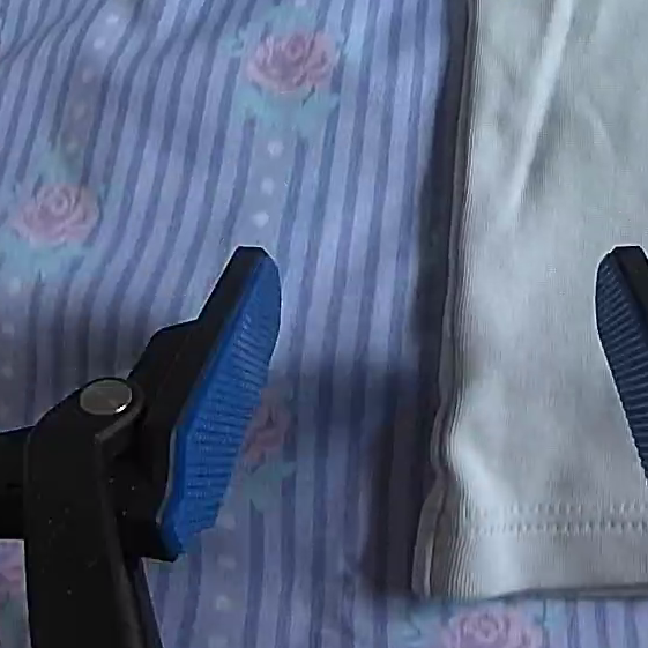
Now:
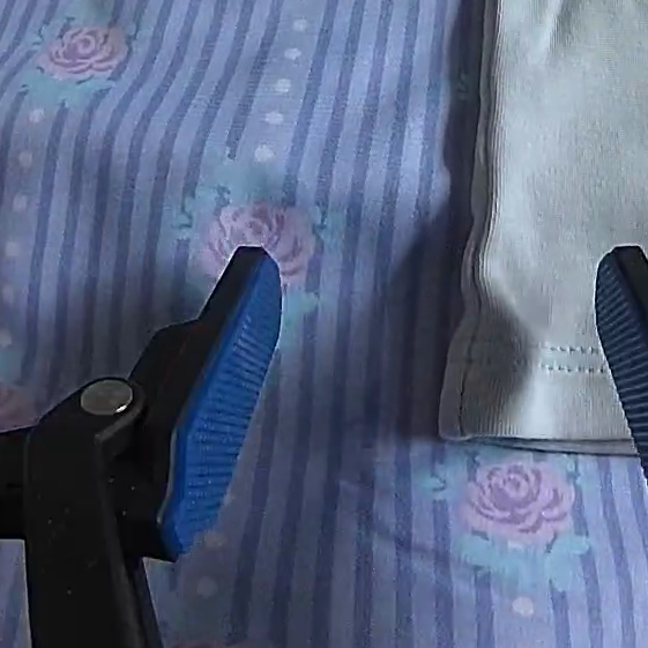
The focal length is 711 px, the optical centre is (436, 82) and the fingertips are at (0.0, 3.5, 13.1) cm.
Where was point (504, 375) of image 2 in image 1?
[474, 540]
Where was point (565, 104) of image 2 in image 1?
[535, 267]
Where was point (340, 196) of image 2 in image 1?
[311, 368]
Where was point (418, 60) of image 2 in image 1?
[387, 222]
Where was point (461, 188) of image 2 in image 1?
[430, 360]
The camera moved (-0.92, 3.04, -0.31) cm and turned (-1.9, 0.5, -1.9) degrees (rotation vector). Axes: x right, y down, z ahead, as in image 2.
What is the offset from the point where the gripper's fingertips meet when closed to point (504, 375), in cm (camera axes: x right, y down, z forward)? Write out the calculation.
Same point in image 1: (474, 540)
Lens distortion: too large to triangulate
Depth ≈ 12.2 cm
Right of the camera ≈ 1.3 cm
Down from the camera ≈ 5.4 cm
From the fingertips = (right, down, depth) - fingertips = (1.3, 5.4, 12.2) - (0.0, 3.5, 13.1) = (1.3, 1.9, -0.9) cm
Would closing now pinch that exact spot? maybe
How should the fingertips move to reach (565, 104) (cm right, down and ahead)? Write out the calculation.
Same point in image 1: (535, 267)
Lens distortion: small
With the camera's turn undone = (535, 267) rotated by (1.9, -0.5, 1.9) degrees = (522, 245)
Disparity in y = 245 - 104 = 141 px
Pixels from centre = 245 - 82 = 163 px
Depth = (focal length · move down - pixels from centre · move ahead) / disparity = (711 · 3.04 - 163 · (-0.31)) / 141 = (2161.44 - (-50.53)) / 141 = 2211.97 / 141 = 15.7 cm
Right of the camera = (x - centre x) · depth / focal length = (565 - 436) · 15.7 / 711 = 2.8 cm
Down from the camera = (y - centre y) · depth / focal length = (104 - 82) · 15.7 / 711 = 0.5 cm
From the fingertips = (right, down, depth) - fingertips = (2.8, 0.5, 15.7) - (0.0, 3.5, 13.1) = (2.8, -3.0, 2.6) cm
Would closing now pinch that exact spot? no
